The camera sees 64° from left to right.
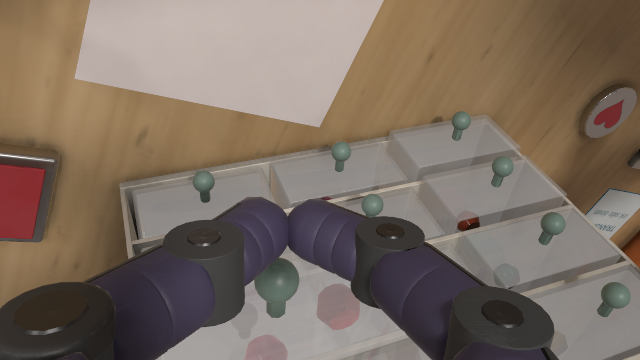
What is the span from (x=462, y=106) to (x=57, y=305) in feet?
1.109

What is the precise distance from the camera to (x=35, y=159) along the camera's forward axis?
10.72 inches

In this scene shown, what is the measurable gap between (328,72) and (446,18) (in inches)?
3.26

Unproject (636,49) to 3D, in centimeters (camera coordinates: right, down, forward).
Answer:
(25.3, -10.4, 40.8)

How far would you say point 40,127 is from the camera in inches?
10.78

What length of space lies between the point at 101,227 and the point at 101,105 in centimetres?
9.3

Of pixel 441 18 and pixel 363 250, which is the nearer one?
pixel 363 250

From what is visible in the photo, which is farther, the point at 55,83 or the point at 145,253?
the point at 55,83

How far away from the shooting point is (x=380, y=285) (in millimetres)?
109

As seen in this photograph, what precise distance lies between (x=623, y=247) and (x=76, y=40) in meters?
0.654

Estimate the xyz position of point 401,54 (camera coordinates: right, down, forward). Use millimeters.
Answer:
(52, -81, 328)

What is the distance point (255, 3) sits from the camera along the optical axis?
0.890ft

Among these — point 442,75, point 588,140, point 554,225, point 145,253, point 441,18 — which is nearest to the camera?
point 145,253

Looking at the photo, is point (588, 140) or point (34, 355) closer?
point (34, 355)

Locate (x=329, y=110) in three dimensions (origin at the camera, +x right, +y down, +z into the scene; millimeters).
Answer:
(6, -46, 337)

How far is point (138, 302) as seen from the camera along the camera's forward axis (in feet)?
0.300

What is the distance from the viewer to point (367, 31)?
12.09 inches

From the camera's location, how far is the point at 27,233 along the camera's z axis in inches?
11.72

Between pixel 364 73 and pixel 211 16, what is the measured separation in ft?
0.347

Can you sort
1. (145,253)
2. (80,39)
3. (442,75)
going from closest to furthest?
(145,253) → (80,39) → (442,75)

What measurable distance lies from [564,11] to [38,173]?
1.147 ft

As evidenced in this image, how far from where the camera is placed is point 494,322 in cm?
8.9

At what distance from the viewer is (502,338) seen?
0.280 feet
